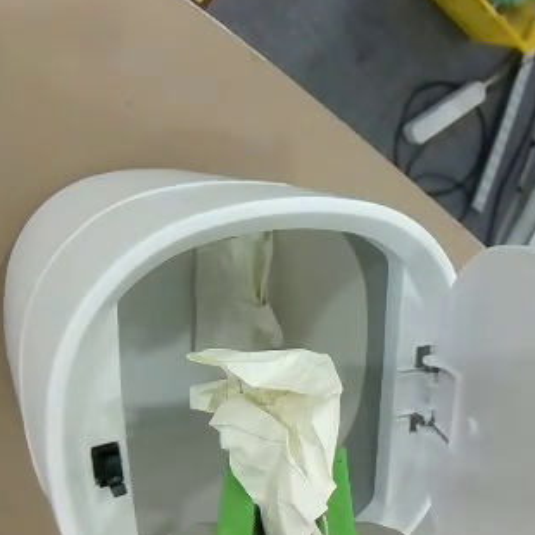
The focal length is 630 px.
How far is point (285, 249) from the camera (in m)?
0.26
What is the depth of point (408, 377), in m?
0.20
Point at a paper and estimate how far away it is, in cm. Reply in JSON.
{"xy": [237, 318], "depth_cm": 28.7}
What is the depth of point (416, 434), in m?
0.20
